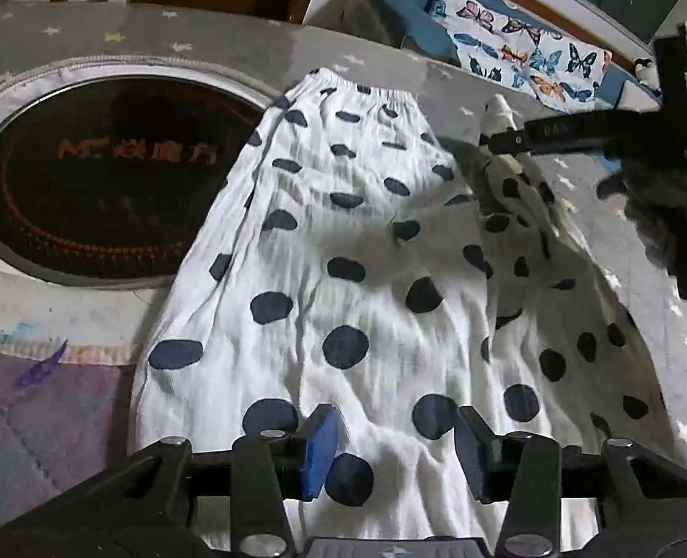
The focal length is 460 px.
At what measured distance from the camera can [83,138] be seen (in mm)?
258

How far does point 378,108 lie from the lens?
0.41m

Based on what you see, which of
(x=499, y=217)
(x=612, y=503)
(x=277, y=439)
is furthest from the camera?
(x=499, y=217)

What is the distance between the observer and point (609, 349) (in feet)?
0.84

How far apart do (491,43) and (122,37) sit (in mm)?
1968

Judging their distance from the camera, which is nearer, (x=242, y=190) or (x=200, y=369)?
(x=200, y=369)

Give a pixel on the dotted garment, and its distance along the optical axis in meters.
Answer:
(345, 267), 0.240 meters

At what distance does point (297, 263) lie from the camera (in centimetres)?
23.4

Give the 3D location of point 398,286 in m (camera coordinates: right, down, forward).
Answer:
(0.029, 0.004, 0.238)

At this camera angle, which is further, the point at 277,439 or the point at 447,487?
the point at 447,487

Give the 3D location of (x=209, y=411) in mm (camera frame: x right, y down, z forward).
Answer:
(-51, 48, 160)

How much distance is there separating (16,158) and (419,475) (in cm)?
29.0

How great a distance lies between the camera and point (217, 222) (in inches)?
9.34

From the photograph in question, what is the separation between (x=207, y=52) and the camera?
38.8 centimetres

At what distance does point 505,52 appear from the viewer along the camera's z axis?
192.2 cm

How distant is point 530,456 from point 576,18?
10.882 ft

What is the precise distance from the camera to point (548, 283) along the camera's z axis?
283mm

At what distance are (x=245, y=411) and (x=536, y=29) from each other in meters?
2.44
